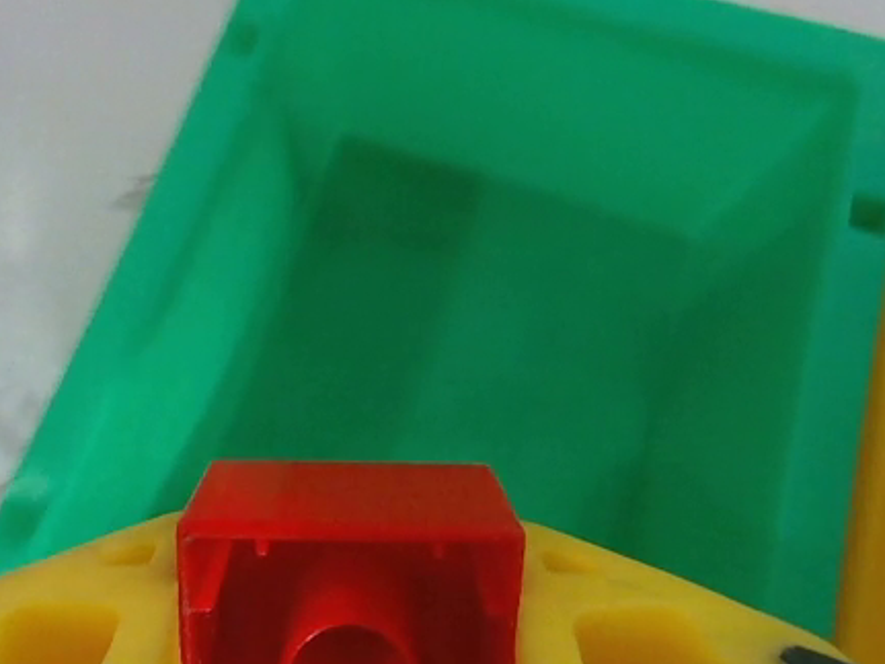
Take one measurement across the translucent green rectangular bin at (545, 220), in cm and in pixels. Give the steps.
Physical size ≈ 12.0 cm
Edge pixels: (132, 237), (870, 351)
Size in the image = √((870 − 132)² + (351 − 237)²) = 747 px
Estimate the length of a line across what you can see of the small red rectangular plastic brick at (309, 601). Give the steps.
Physical size ≈ 2.9 cm
Edge pixels: (181, 601), (518, 601)
Size in the image = 518 − 181 = 337 px
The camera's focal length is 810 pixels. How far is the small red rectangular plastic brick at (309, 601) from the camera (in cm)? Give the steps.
Distance = focal length × physical size ÷ size in the image = 810 × 2.9 ÷ 337 = 7.0 cm
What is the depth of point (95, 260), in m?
0.219
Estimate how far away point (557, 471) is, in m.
0.194
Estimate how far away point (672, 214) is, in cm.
19.9
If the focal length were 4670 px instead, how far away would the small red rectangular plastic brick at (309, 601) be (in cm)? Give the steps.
Distance = focal length × physical size ÷ size in the image = 4670 × 2.9 ÷ 337 = 40.2 cm
